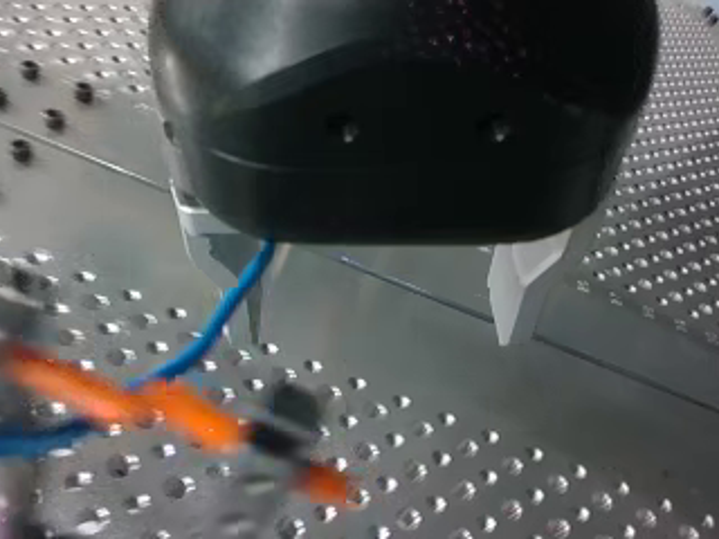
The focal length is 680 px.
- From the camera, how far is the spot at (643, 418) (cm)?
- Looking through the camera, the spot at (643, 418) is about 32.7 cm away.
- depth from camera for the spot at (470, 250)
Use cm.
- The camera is separated from the spot at (470, 250) by 37.5 cm.
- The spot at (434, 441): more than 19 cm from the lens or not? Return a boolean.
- true
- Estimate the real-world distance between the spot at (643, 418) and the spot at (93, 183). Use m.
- Taking depth into account, the spot at (643, 418) and the spot at (93, 183) are 0.280 m apart.
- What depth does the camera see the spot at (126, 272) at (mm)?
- The depth of the spot at (126, 272) is 282 mm.
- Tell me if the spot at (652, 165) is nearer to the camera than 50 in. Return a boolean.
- true
